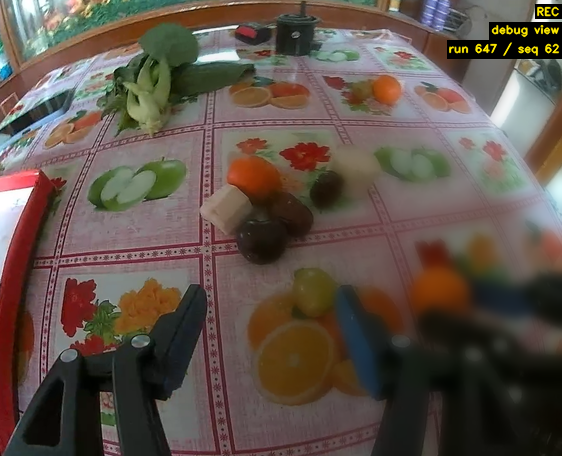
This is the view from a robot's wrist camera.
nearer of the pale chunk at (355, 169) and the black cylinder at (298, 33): pale chunk
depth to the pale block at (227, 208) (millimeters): 146
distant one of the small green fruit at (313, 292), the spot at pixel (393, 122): spot at pixel (393, 122)
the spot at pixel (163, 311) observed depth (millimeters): 134
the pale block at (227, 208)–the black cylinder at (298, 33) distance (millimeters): 316
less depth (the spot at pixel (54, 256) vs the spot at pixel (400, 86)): spot at pixel (54, 256)
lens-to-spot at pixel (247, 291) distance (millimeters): 145
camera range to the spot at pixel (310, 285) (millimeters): 138
